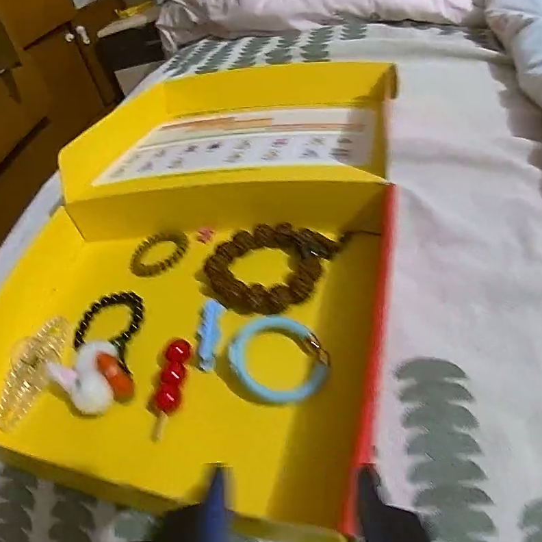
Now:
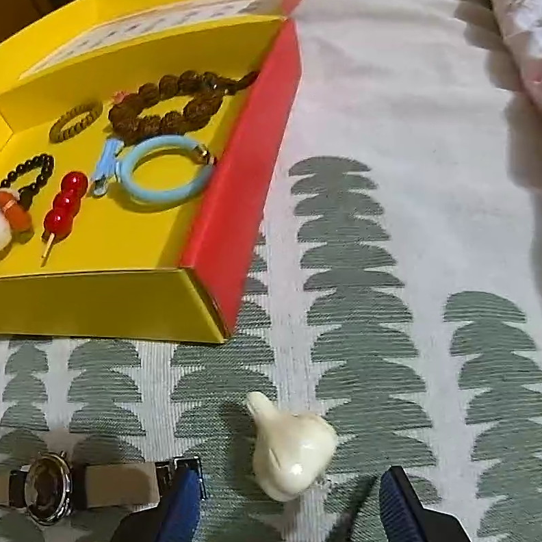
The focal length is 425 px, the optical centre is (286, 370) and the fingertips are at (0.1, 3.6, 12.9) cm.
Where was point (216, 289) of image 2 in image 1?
[356, 530]
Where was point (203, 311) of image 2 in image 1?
out of view
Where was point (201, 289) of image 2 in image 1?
[348, 538]
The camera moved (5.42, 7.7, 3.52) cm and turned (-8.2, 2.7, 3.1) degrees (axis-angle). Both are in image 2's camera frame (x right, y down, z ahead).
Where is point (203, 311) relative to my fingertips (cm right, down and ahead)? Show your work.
Match in image 1: out of view, so can't triangulate
Estimated depth ≈ 16.4 cm
Right of the camera ≈ -3.3 cm
Down from the camera ≈ -2.4 cm
Offset = (right, down, depth) - fingertips = (-3.3, -2.4, 16.4) - (0.1, 3.6, 12.9) = (-3.4, -6.0, 3.5) cm
Between the fingers? no
